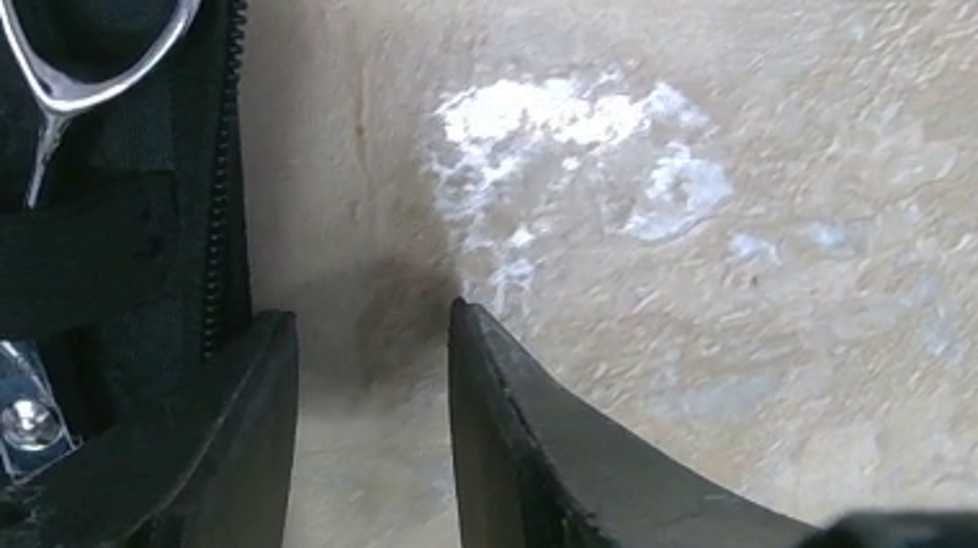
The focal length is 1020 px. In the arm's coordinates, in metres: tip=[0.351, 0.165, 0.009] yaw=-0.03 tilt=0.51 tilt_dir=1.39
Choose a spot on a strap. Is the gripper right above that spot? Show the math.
Strap: at (45, 271)
Going straight down, the gripper lands at: (359, 317)
Gap right in the picture ≈ -0.042 m
Gap up in the picture ≈ 0.014 m
Picture right, in the arm's axes = (cos(yaw), sin(yaw)) = (cos(-0.03), sin(-0.03)) = (1.000, -0.030)
Picture up, in the arm's axes = (-sin(yaw), cos(yaw)) = (0.030, 1.000)
Move = gap right × picture right + gap up × picture up = -0.042 × (1.000, -0.030) + 0.014 × (0.030, 1.000) = (-0.042, 0.015) m
New position = tip + move = (0.351, 0.165) + (-0.042, 0.015) = (0.309, 0.180) m
Distance to move = √((-0.042)² + 0.015²) = 0.045 m
Lined up (within 0.02 m)? 0.045 ≥ 0.02, so no
